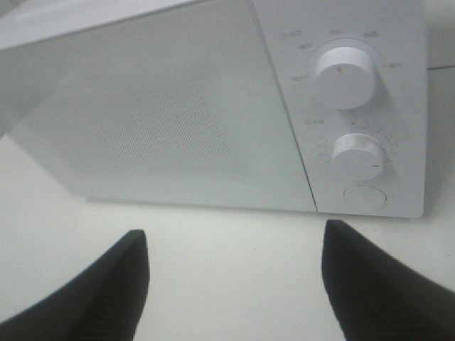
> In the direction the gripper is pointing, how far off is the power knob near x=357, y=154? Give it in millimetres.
140 mm
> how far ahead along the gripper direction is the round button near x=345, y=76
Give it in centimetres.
11.7 cm
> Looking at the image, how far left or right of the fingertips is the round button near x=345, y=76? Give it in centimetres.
7.4 cm right
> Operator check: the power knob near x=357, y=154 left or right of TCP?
Right
